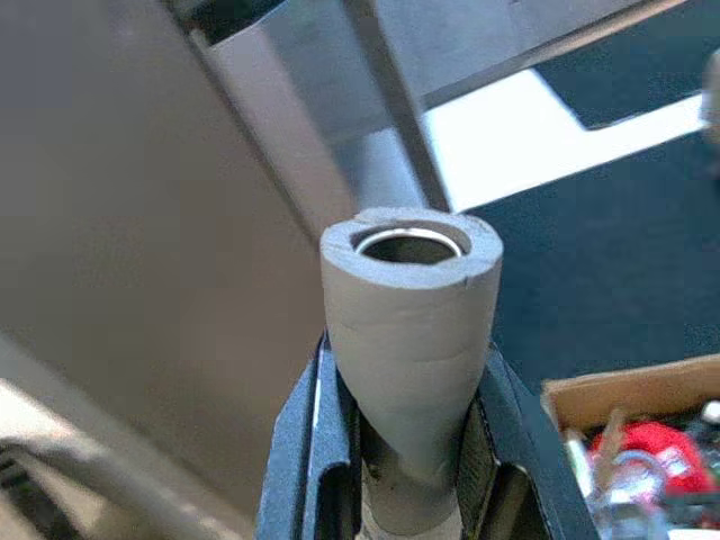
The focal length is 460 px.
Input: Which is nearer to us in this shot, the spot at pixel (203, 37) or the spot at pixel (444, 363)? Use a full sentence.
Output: Of the spot at pixel (203, 37) and the spot at pixel (444, 363), the camera is closer to the spot at pixel (444, 363).
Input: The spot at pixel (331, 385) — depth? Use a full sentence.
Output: The range from the camera to the spot at pixel (331, 385) is 76 millimetres.
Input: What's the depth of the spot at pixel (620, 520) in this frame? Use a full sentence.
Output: From the lens, the spot at pixel (620, 520) is about 614 millimetres away.
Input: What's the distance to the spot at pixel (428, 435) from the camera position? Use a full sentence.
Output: By my estimate, the spot at pixel (428, 435) is 74 millimetres from the camera.
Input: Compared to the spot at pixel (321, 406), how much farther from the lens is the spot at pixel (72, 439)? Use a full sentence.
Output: Behind the spot at pixel (321, 406), at a greater camera distance, sits the spot at pixel (72, 439), by 625 millimetres.
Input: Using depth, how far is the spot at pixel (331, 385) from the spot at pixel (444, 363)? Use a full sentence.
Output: Taking depth into account, the spot at pixel (331, 385) and the spot at pixel (444, 363) are 21 millimetres apart.
